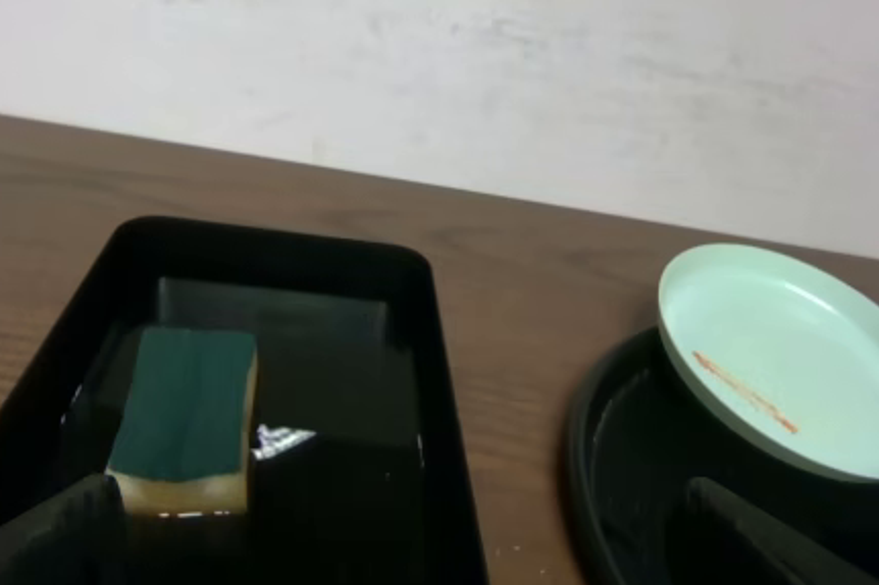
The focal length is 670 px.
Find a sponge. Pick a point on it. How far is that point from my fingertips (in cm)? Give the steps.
Where the fingertips would meet: at (392, 512), depth: about 9.5 cm
Sponge: at (178, 461), depth: about 26.7 cm
Forward = object depth - fingertip depth = 26.7 - 9.5 = 17.2 cm
Right of the fingertips: about -8.8 cm
Down from the fingertips: about 4.0 cm
Distance = sqrt(forward^2 + right^2 + down^2) = sqrt(17.2^2 + (-8.8)^2 + 4.0^2) = 19.7 cm
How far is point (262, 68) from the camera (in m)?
0.568
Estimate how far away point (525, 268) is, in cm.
51.7
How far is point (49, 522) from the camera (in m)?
0.078
